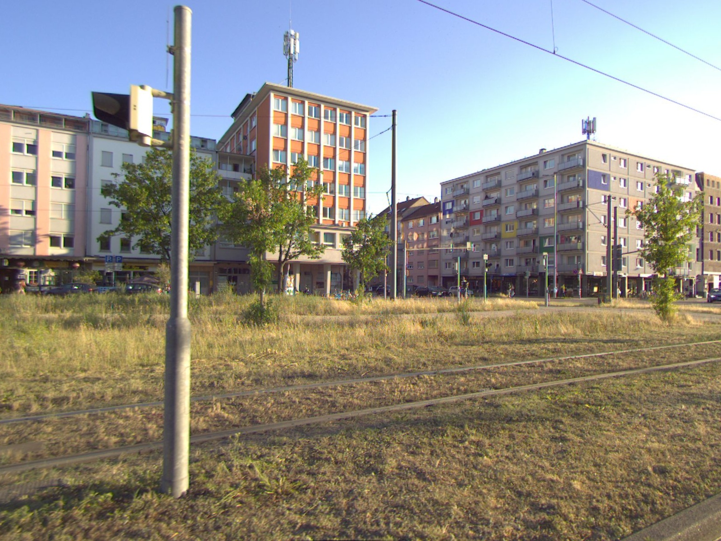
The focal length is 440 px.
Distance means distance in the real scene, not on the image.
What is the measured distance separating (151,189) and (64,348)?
115 feet

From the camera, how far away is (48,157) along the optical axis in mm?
44077

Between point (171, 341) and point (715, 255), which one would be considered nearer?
point (171, 341)

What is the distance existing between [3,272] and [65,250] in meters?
5.73

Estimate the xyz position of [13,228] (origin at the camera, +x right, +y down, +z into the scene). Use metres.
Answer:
(-34.19, -3.97, 42.61)

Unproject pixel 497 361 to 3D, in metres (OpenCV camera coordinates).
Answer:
(2.59, 1.66, 8.51)

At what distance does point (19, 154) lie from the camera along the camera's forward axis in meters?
42.9

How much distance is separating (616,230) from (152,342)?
70.9 m

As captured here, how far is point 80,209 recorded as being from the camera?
45431mm

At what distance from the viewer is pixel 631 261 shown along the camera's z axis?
224 feet

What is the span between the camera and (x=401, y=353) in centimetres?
905

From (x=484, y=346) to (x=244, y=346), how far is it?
5337 mm

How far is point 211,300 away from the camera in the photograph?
20661 millimetres

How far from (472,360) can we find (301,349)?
341 centimetres

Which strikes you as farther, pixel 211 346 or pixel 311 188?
pixel 311 188

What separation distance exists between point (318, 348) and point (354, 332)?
3.43m

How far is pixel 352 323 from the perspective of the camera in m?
15.0

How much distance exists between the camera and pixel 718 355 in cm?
955

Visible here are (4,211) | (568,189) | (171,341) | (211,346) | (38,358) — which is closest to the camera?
(38,358)

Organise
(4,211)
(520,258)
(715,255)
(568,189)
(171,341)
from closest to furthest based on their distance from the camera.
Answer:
(171,341) < (4,211) < (568,189) < (520,258) < (715,255)

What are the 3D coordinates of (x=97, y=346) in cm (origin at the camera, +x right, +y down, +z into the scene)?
(-513, 142, 847)

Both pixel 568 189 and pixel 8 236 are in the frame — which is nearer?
pixel 8 236

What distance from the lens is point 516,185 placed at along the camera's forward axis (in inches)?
2855
